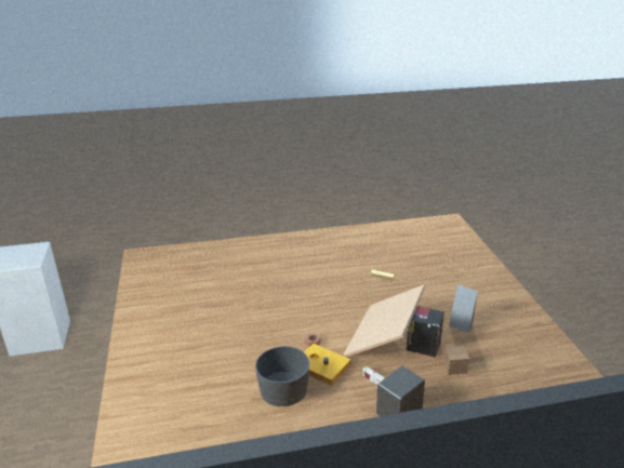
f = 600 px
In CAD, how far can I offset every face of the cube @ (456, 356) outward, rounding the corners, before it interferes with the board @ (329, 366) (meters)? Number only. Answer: 0.172
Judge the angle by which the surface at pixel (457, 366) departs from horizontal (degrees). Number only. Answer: 90
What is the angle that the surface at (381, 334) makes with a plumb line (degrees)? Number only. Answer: 54
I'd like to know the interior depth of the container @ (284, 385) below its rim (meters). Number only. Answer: 0.053
